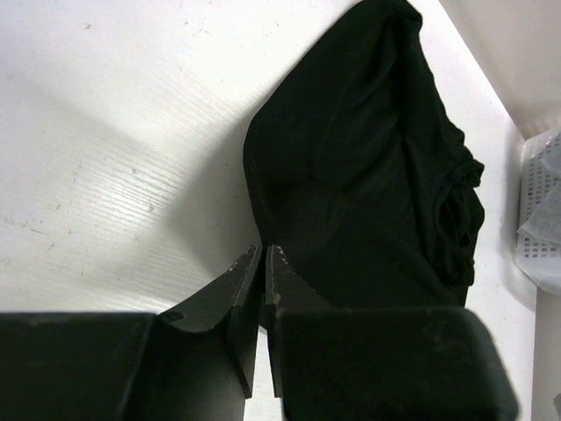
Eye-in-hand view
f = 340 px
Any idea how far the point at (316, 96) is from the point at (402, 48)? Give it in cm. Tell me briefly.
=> The straight-line distance between the point at (316, 96) and the point at (402, 48) is 15.3 cm.
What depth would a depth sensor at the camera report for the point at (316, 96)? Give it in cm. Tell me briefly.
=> The distance from the camera to the point at (316, 96) is 30.9 cm.
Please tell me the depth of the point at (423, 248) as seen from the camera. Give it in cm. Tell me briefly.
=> The camera is separated from the point at (423, 248) by 41.1 cm.
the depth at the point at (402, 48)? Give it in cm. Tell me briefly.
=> The estimated depth of the point at (402, 48) from the camera is 38.3 cm.
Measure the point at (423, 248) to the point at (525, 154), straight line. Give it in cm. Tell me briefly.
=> The Euclidean distance from the point at (423, 248) to the point at (525, 154) measures 45.7 cm.
